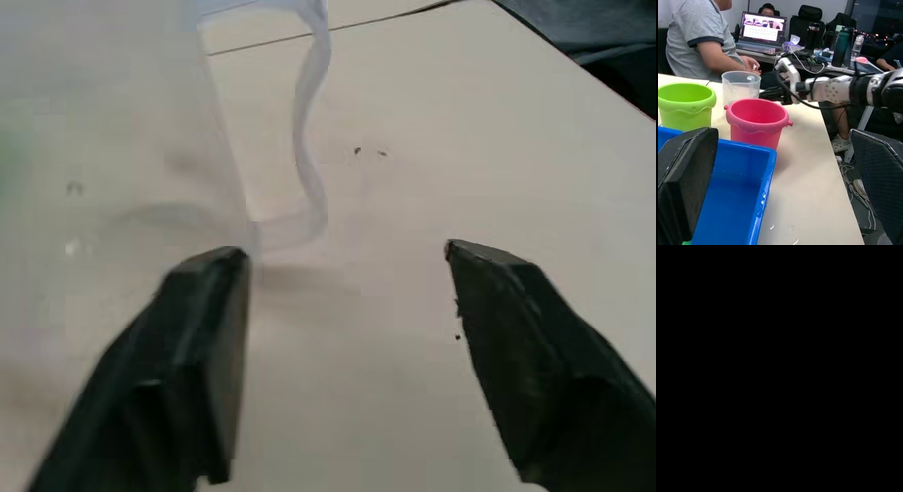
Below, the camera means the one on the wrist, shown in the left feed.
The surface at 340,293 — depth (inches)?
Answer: 5.7 in
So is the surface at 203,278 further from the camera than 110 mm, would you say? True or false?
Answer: false
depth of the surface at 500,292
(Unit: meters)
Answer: 0.073 m
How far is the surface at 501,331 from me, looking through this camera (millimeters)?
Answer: 72 mm
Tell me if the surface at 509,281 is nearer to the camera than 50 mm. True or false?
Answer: false
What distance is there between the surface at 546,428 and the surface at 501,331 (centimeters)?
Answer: 1.7 cm
